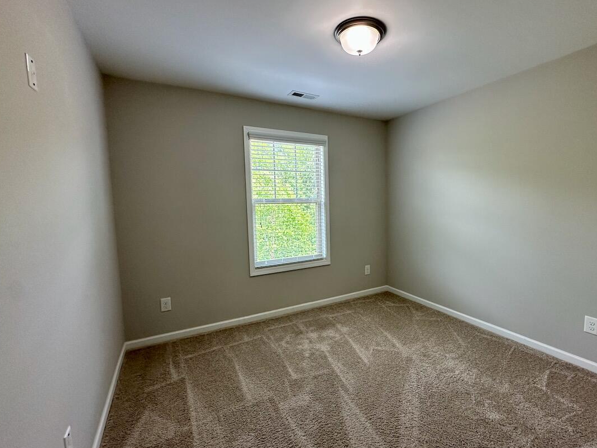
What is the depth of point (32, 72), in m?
1.054
